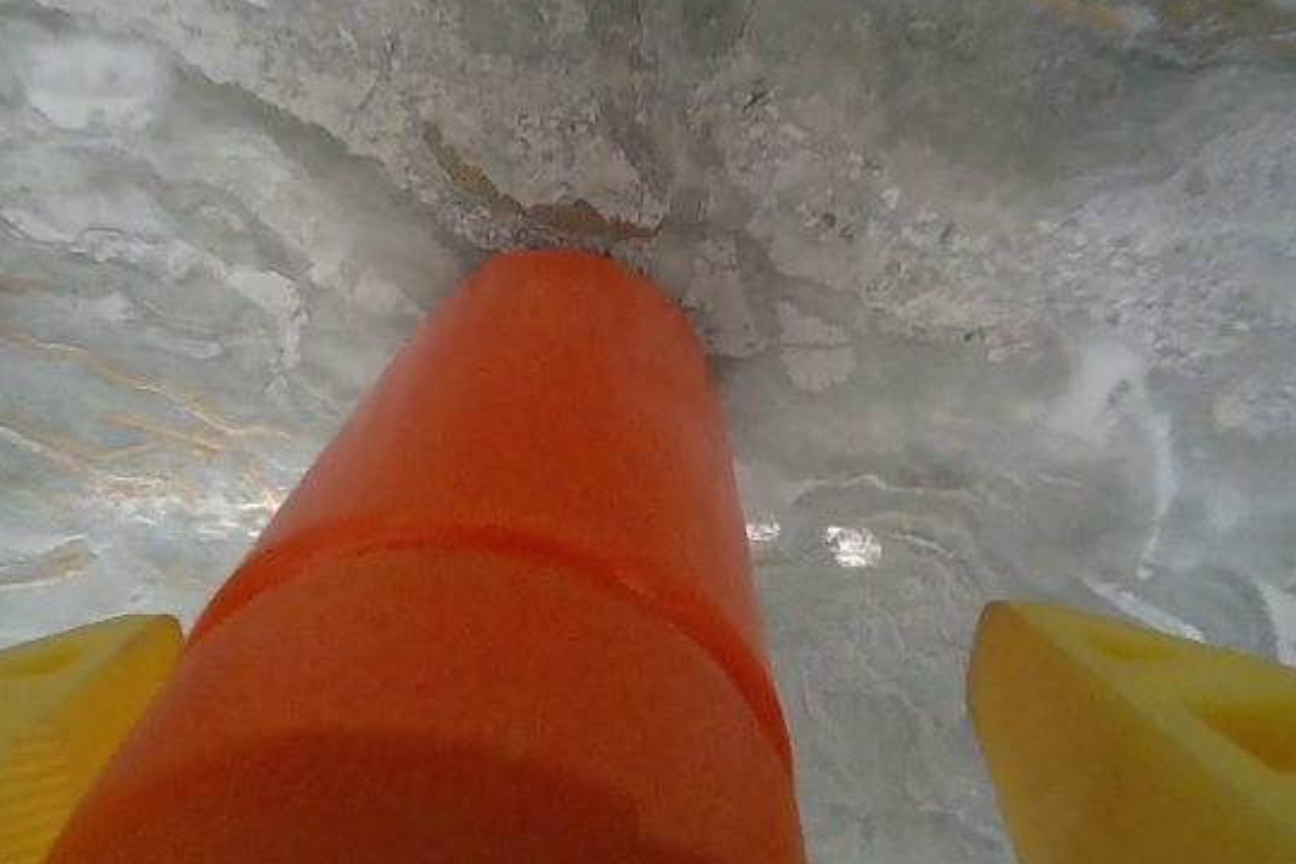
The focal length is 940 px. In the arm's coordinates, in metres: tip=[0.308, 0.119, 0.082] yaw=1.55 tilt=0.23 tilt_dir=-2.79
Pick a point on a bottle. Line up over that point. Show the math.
Bottle: at (524, 541)
Where the gripper would land: (612, 415)
Offset right in the image ≈ -0.002 m
Offset up in the image ≈ 0.022 m (measured in the arm's xy plane; from this camera angle, the point appears below the landing spot)
Image right, in the arm's axes = (cos(yaw), sin(yaw)) = (cos(1.55), sin(1.55)) = (0.021, 1.000)
Image up, in the arm's axes = (-sin(yaw), cos(yaw)) = (-1.000, 0.021)
Move = offset right · image right + offset up · image up = -0.002 · (0.021, 1.000) + 0.022 · (-1.000, 0.021) = (-0.022, -0.002) m
Goal = tip + move = (0.308, 0.119) + (-0.022, -0.002) = (0.286, 0.117) m
Length of the move = √((-0.022)² + (-0.002)²) = 0.022 m
Already lined up (within 0.02 m)? 0.022 ≥ 0.02, so no
